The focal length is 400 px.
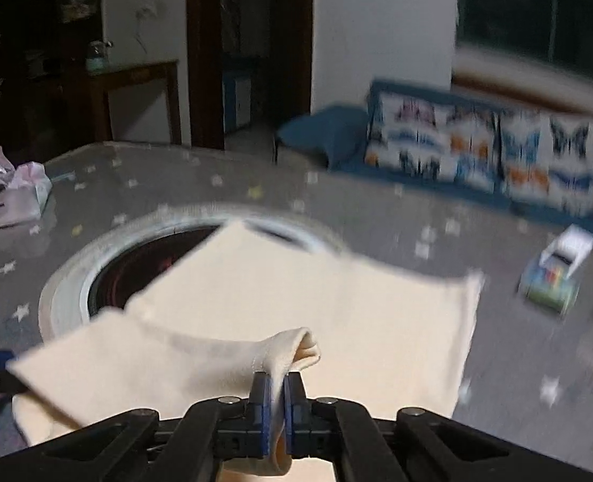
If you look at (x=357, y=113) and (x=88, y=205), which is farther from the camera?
(x=357, y=113)

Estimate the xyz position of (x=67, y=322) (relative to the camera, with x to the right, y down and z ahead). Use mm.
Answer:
(-207, 69, 310)

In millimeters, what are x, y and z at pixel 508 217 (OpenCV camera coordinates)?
(326, -44, 551)

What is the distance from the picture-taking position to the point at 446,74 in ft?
6.199

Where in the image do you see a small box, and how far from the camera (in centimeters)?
(557,269), 39.9 centimeters

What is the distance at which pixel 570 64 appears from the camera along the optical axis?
6.731 feet

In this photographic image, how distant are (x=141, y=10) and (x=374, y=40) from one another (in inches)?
64.48

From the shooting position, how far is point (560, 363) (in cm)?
28.3

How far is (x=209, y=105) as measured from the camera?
266.7 centimetres

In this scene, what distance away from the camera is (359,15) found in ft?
6.266

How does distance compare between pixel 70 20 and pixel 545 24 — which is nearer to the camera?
pixel 545 24

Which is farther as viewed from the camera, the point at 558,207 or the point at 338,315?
the point at 558,207

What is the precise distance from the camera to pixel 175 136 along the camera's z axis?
105.92 inches

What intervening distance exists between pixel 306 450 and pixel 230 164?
2.059 ft

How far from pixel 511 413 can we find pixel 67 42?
3821mm

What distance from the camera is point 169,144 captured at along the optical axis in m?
2.736

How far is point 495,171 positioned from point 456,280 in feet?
5.228

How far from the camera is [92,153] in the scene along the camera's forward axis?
30.40 inches
